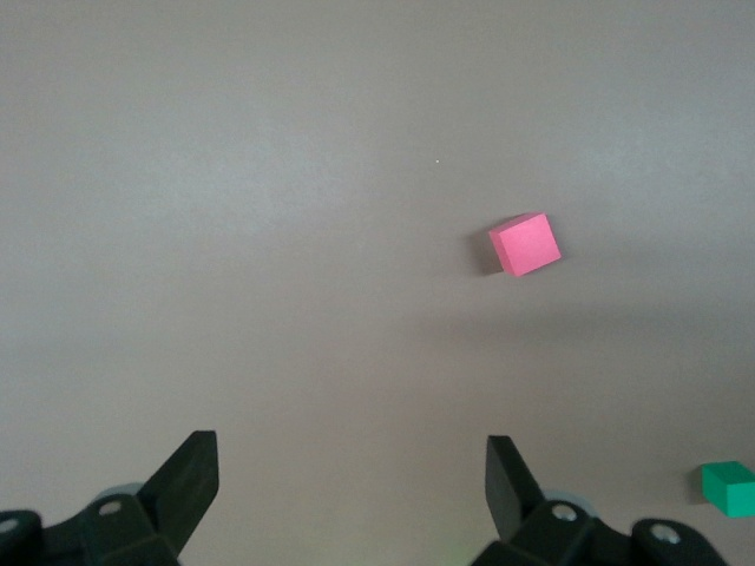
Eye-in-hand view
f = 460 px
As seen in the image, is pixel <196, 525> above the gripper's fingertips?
no

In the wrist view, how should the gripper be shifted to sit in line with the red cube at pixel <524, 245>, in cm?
18.2 centimetres right / 7.9 centimetres up

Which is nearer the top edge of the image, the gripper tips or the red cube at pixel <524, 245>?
the red cube at pixel <524, 245>

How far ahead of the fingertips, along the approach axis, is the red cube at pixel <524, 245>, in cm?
~39.5 centimetres

